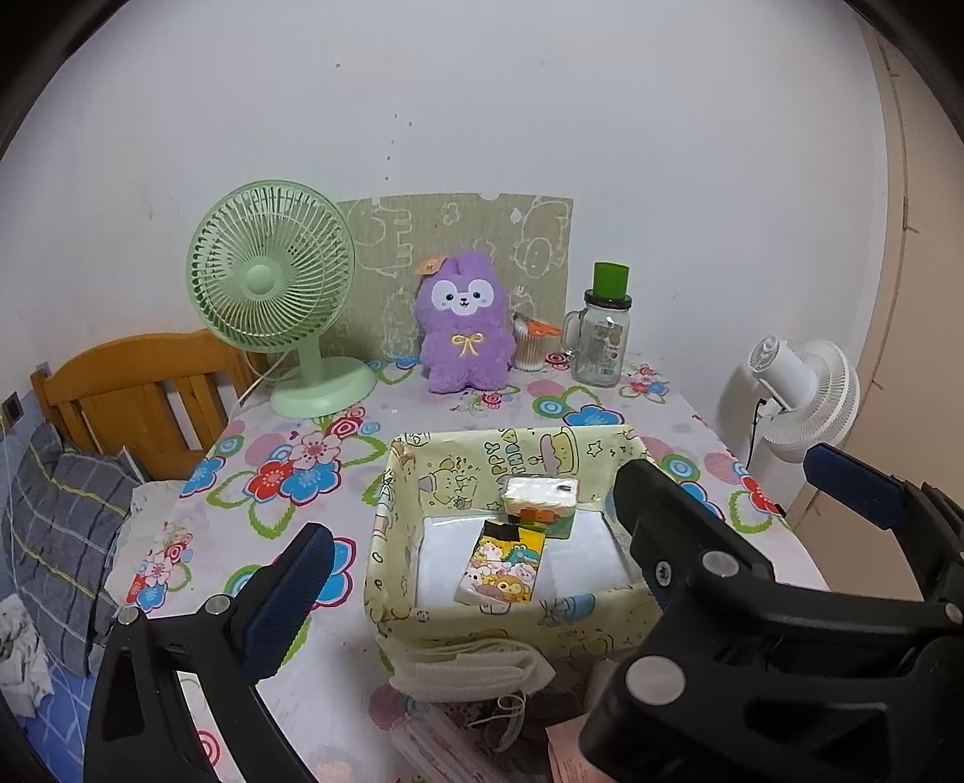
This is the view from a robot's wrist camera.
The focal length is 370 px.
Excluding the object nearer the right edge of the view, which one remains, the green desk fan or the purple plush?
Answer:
The green desk fan
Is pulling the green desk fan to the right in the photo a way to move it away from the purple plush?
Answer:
No
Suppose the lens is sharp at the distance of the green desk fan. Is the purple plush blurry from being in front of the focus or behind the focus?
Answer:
Behind the focus
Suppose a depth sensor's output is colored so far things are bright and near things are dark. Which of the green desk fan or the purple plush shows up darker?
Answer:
The green desk fan
